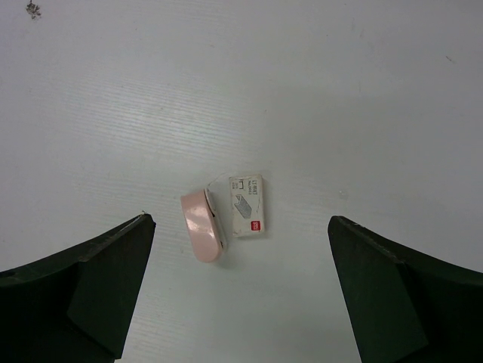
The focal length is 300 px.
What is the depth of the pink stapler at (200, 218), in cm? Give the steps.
Actual size ≈ 6.2 cm
Opposite edges: (193, 192), (213, 261)
Size in the image = √((213 - 193)² + (261 - 192)²) = 72 px
Distance from the camera = focal length · actual size / size in the image = 300 · 6.2 / 72 = 25.8 cm
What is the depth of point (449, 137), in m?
0.28
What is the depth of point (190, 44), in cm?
30.2
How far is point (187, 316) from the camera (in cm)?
27.8
